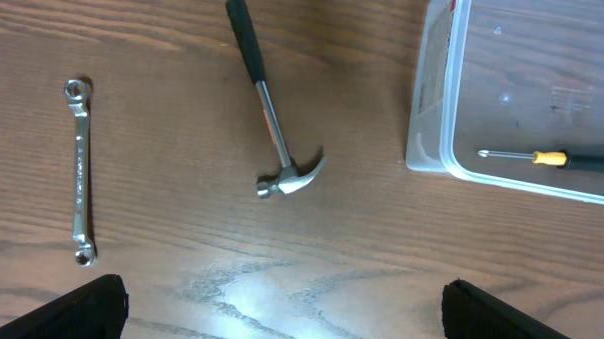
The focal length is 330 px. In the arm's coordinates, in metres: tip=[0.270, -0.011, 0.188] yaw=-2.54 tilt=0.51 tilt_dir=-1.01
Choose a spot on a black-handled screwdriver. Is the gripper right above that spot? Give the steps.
Black-handled screwdriver: at (585, 163)
Spot straight below the gripper: (278, 229)
Offset right in the image ≈ 0.281 m
Offset up in the image ≈ 0.064 m
Image right, in the arm's axes = (cos(yaw), sin(yaw)) = (cos(-2.54), sin(-2.54)) = (-0.824, -0.566)
Image up, in the arm's axes = (-sin(yaw), cos(yaw)) = (0.566, -0.824)
Move = offset right × image right + offset up × image up = 0.281 × (-0.824, -0.566) + 0.064 × (0.566, -0.824) = (-0.195, -0.212) m
Goal = tip + move = (0.270, -0.011) + (-0.195, -0.212) = (0.075, -0.223) m
Distance to move = √((-0.195)² + (-0.212)²) = 0.288 m
Lined up (within 0.02 m)? 0.288 ≥ 0.02, so no
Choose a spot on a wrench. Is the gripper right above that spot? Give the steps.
Wrench: at (77, 89)
Spot straight below the gripper: (278, 229)
Offset right in the image ≈ -0.184 m
Offset up in the image ≈ 0.124 m
Image right, in the arm's axes = (cos(yaw), sin(yaw)) = (cos(-2.54), sin(-2.54)) = (-0.824, -0.566)
Image up, in the arm's axes = (-sin(yaw), cos(yaw)) = (0.566, -0.824)
Move = offset right × image right + offset up × image up = -0.184 × (-0.824, -0.566) + 0.124 × (0.566, -0.824) = (0.222, 0.002) m
Goal = tip + move = (0.270, -0.011) + (0.222, 0.002) = (0.492, -0.009) m
Distance to move = √(0.222² + 0.002²) = 0.222 m
Lined up (within 0.02 m)? 0.222 ≥ 0.02, so no
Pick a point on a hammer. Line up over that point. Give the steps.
Hammer: at (288, 181)
Spot straight below the gripper: (278, 229)
Offset right in the image ≈ 0.009 m
Offset up in the image ≈ 0.043 m
Image right, in the arm's axes = (cos(yaw), sin(yaw)) = (cos(-2.54), sin(-2.54)) = (-0.824, -0.566)
Image up, in the arm's axes = (-sin(yaw), cos(yaw)) = (0.566, -0.824)
Move = offset right × image right + offset up × image up = 0.009 × (-0.824, -0.566) + 0.043 × (0.566, -0.824) = (0.017, -0.041) m
Goal = tip + move = (0.270, -0.011) + (0.017, -0.041) = (0.287, -0.052) m
Distance to move = √(0.017² + (-0.041)²) = 0.044 m
Lined up already (within 0.02 m)? 0.044 ≥ 0.02, so no
